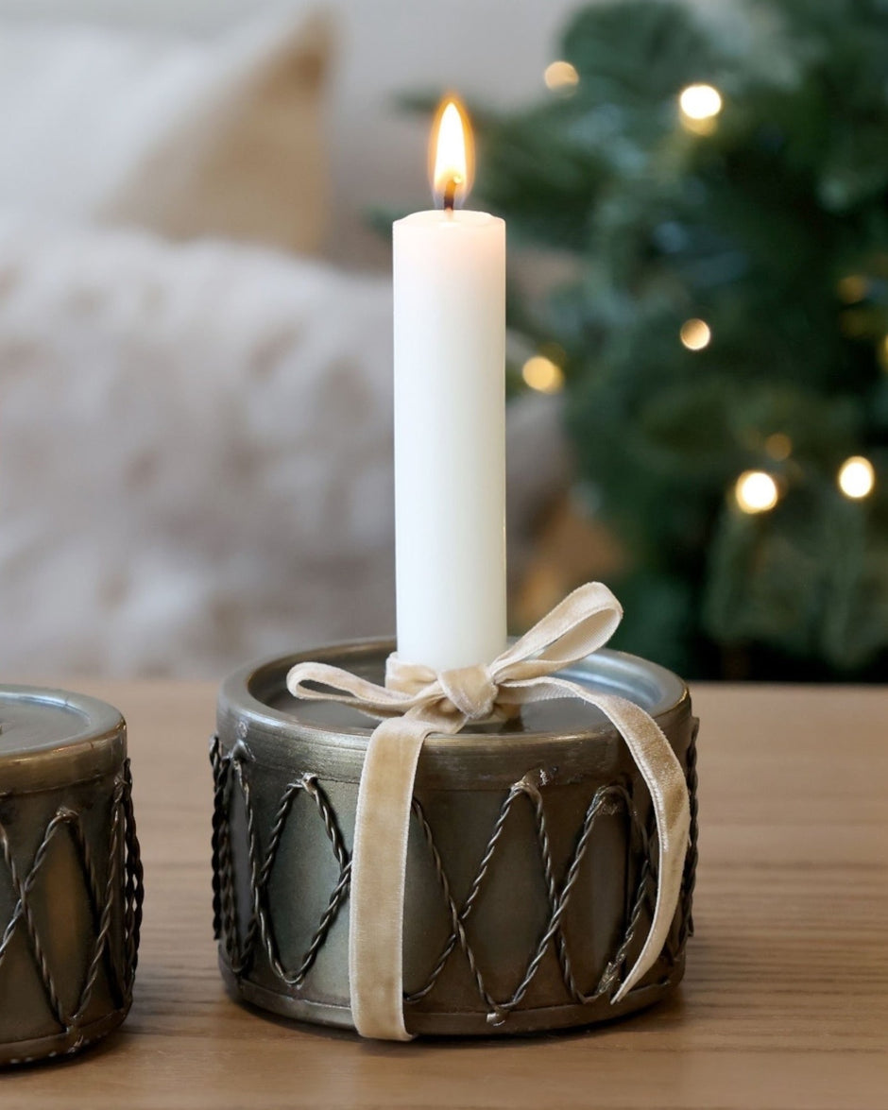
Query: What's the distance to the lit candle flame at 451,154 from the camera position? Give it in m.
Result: about 0.496 m
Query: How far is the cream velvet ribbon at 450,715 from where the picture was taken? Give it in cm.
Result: about 47.1 cm
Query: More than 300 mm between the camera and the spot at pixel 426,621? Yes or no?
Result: yes
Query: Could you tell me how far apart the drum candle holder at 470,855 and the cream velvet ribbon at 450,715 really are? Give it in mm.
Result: about 34 mm
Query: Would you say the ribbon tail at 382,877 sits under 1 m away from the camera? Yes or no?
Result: yes
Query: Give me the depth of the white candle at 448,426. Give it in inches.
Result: about 18.7 in
